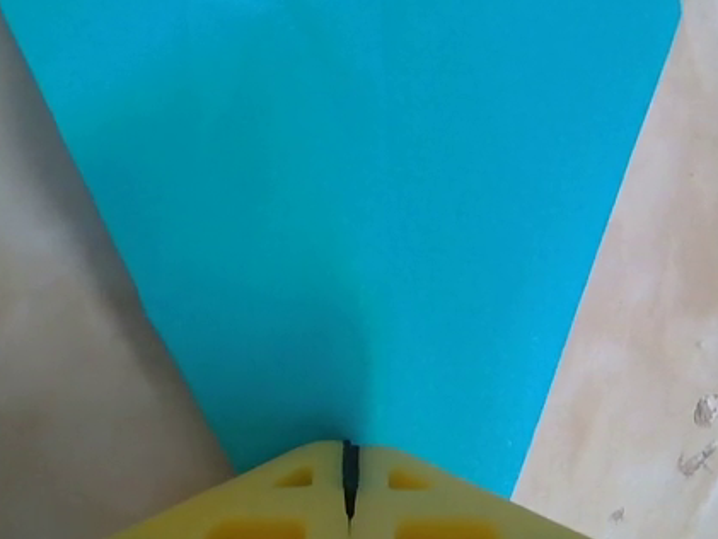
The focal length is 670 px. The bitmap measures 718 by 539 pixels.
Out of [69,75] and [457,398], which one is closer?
[69,75]

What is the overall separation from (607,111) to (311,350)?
2.69 inches

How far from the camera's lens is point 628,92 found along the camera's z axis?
0.392 feet

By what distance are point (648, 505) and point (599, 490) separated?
1.5 cm

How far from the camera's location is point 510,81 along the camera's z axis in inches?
4.13

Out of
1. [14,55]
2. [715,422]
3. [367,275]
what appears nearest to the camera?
[14,55]

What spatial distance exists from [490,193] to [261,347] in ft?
0.141

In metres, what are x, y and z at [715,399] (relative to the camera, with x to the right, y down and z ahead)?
(0.074, 0.027, 0.141)

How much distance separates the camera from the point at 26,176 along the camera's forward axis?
0.247 ft

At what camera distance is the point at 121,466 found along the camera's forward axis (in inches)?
3.27

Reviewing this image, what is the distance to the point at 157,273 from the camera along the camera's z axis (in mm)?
81

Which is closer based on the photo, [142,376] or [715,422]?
[142,376]

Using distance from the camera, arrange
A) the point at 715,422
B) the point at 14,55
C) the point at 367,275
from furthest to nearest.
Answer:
the point at 715,422 → the point at 367,275 → the point at 14,55

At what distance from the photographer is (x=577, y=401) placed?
0.121m

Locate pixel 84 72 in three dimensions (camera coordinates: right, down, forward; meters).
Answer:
(-0.031, -0.022, 0.074)

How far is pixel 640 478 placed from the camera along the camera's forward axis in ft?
0.429

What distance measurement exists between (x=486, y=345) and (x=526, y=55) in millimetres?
46

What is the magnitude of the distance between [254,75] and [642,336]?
0.088m

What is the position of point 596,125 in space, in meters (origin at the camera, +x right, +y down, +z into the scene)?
(0.041, -0.025, 0.116)

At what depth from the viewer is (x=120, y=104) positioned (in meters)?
0.077

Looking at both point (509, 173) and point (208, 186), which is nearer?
point (208, 186)

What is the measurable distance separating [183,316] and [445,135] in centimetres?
4.6

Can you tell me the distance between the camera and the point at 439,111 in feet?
0.323
